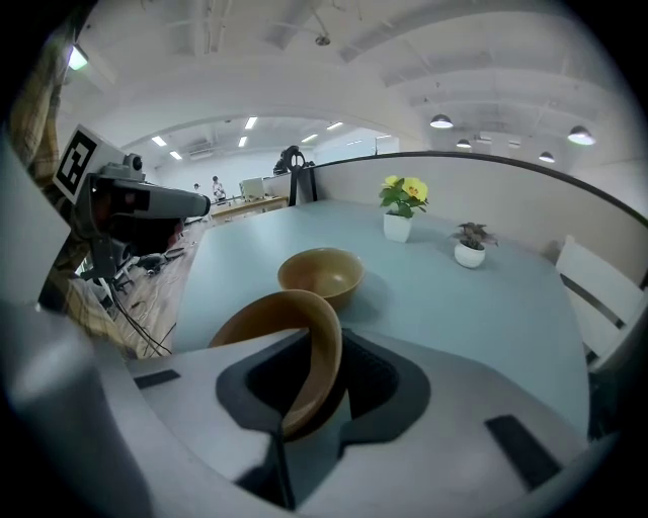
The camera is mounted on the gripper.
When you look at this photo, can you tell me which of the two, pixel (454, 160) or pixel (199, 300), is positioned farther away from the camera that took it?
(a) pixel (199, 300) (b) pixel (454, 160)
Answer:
(b) pixel (454, 160)
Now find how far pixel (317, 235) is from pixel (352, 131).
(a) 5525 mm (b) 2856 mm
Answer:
(a) 5525 mm
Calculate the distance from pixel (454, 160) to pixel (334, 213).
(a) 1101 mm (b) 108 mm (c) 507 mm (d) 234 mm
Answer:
(c) 507 mm
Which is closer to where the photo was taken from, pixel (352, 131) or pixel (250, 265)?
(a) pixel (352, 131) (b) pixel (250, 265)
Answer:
(b) pixel (250, 265)
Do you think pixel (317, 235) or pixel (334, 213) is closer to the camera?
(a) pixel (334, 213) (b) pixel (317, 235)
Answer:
(b) pixel (317, 235)
